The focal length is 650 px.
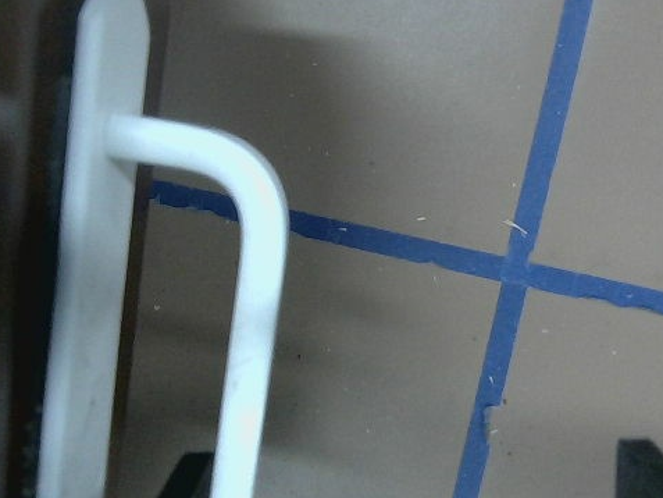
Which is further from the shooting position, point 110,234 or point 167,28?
point 167,28

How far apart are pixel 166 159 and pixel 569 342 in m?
0.181

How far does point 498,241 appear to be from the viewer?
243 mm

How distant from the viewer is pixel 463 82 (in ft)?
0.776

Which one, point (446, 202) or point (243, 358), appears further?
point (446, 202)

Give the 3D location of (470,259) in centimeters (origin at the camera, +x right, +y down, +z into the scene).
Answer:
(5.3, 0.4, 24.6)

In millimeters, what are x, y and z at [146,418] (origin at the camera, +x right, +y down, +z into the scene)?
(-79, 72, 284)

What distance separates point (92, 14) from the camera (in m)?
0.112

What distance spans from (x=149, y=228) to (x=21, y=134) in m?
0.165

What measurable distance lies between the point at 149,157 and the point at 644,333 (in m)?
0.197

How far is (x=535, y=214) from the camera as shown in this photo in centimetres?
23.9

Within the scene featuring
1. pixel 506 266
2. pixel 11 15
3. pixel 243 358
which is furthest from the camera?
pixel 506 266

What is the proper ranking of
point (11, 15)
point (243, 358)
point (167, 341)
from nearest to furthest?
point (11, 15), point (243, 358), point (167, 341)

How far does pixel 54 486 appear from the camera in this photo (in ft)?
0.415

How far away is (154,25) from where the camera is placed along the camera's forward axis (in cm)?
25.3

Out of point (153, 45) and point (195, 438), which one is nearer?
point (153, 45)

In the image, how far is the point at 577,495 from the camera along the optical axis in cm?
25.2

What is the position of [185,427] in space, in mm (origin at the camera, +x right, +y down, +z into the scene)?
(-62, 76, 281)

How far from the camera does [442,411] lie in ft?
0.845

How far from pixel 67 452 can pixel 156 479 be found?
17.3 cm

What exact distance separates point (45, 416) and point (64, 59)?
6.5 cm

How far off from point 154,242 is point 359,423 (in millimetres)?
112

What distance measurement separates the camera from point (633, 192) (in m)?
0.231
